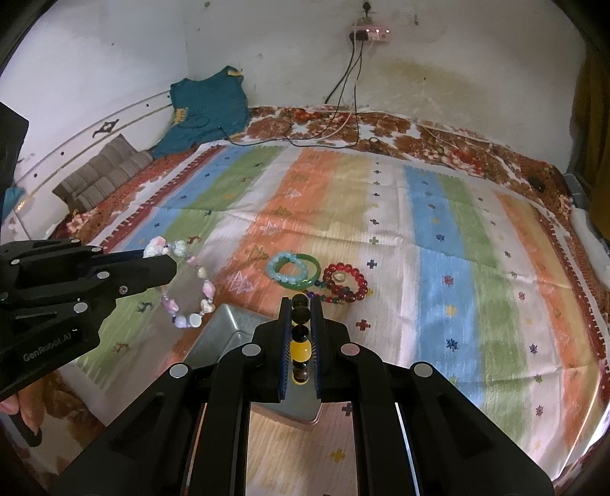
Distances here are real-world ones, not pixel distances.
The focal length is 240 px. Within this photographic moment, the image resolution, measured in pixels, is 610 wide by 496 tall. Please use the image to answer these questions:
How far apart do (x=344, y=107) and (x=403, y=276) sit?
893mm

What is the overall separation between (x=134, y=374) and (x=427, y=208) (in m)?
0.643

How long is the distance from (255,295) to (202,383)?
0.276m

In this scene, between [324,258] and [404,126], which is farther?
[404,126]

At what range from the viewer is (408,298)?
12.73 inches

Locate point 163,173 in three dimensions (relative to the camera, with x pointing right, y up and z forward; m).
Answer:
(-0.472, 0.256, 0.655)

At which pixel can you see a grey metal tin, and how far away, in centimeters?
(225, 336), 26.0 centimeters

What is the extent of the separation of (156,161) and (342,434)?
97.1 centimetres

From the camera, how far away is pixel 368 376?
65mm

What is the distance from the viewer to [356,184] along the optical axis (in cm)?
55.9

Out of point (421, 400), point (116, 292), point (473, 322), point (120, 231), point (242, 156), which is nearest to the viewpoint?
point (421, 400)

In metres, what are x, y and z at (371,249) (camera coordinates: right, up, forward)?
(0.117, 0.000, 0.395)

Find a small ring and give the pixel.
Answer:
(338,276)

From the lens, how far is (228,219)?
1.499ft

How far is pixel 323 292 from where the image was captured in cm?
34.2

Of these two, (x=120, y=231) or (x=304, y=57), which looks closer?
(x=120, y=231)

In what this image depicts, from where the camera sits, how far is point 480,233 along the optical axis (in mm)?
432

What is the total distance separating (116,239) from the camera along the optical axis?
421 mm

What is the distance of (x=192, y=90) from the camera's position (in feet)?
2.927
